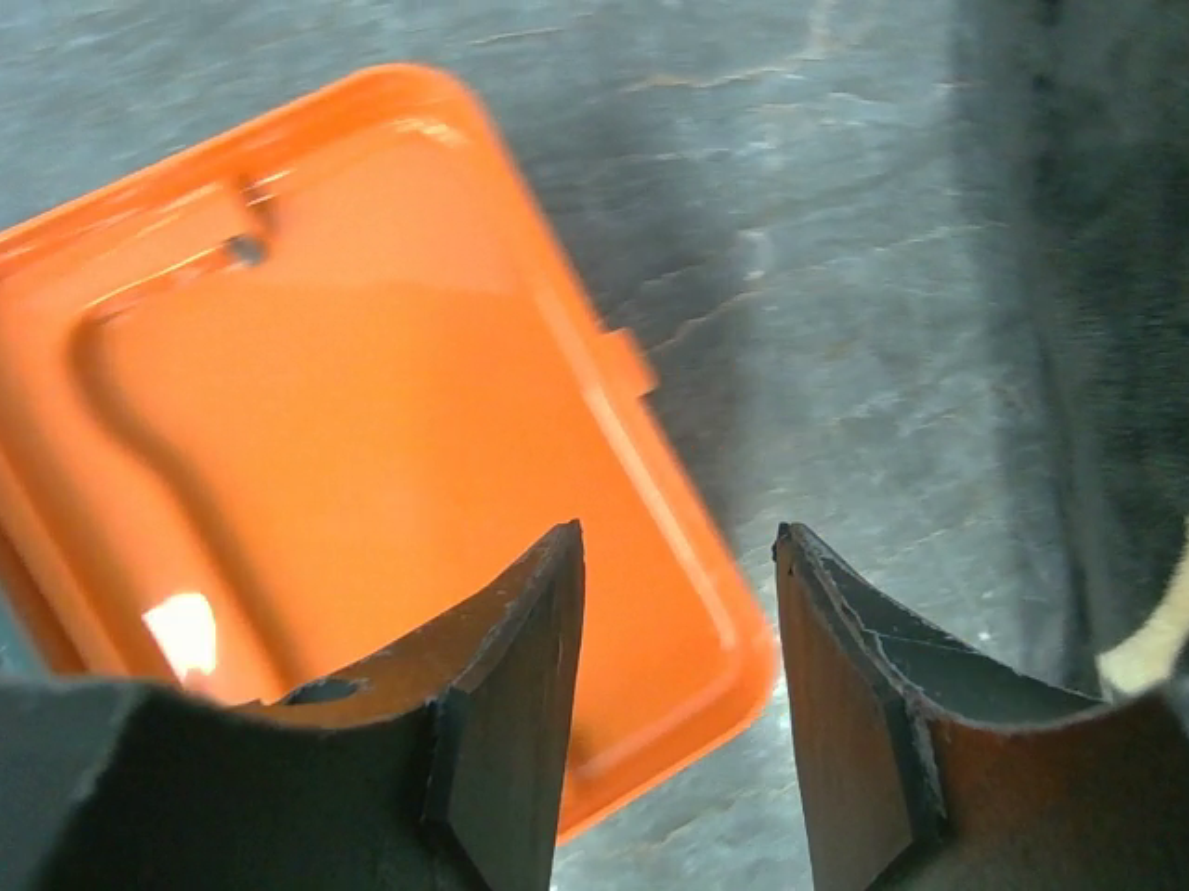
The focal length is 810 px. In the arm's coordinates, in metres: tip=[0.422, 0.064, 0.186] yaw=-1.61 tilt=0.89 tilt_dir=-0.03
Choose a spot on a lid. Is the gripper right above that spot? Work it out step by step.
Lid: at (368, 411)
Where the gripper would land: (686, 505)
Error right in the image ≈ -0.095 m
Error up in the image ≈ 0.028 m
Image right, in the arm's axes = (cos(yaw), sin(yaw)) = (cos(-1.61), sin(-1.61)) = (-0.039, -0.999)
Image up, in the arm's axes = (-sin(yaw), cos(yaw)) = (0.999, -0.039)
Move = error right × image right + error up × image up = -0.095 × (-0.039, -0.999) + 0.028 × (0.999, -0.039) = (0.032, 0.094) m
Target = tip + move = (0.422, 0.064) + (0.032, 0.094) = (0.454, 0.158) m
Distance to move = √(0.032² + 0.094²) = 0.099 m
Lined up (within 0.02 m)? 0.099 ≥ 0.02, so no
